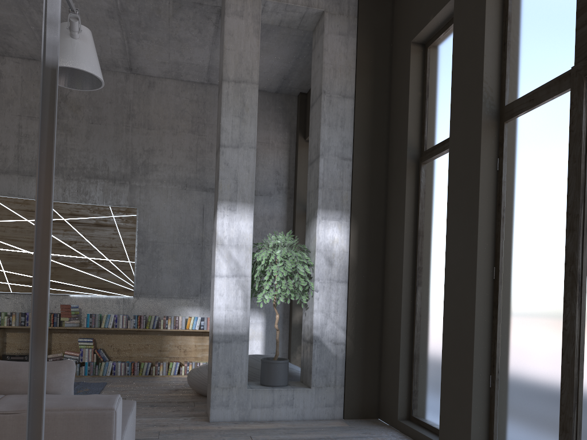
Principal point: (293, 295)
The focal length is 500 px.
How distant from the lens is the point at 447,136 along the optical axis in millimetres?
5086

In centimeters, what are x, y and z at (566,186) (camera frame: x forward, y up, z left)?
(352, 77, -191)

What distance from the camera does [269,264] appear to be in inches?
228

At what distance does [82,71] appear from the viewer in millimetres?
3764

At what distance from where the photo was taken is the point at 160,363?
8432 mm

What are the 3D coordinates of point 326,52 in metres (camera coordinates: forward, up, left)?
(5.83, 2.82, -0.38)

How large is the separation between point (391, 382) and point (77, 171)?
622 cm

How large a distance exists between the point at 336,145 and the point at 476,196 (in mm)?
2138

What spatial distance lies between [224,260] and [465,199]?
2588 mm

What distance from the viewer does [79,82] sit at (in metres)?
3.95

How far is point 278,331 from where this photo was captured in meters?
5.96

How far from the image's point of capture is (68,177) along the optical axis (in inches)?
328

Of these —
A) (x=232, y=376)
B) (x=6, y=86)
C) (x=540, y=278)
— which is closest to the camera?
(x=540, y=278)

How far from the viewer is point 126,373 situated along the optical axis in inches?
326

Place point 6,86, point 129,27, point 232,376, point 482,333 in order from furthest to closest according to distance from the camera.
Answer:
point 6,86 > point 129,27 > point 232,376 > point 482,333

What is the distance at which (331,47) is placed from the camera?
5841mm

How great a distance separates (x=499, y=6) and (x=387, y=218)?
2383mm

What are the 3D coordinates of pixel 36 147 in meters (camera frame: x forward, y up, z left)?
(8.22, 2.42, 4.19)

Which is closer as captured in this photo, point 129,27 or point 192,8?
point 192,8

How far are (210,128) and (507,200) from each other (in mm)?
6121

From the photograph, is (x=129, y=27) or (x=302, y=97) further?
(x=302, y=97)

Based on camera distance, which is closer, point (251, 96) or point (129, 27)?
point (251, 96)

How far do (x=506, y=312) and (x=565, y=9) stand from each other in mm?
2253
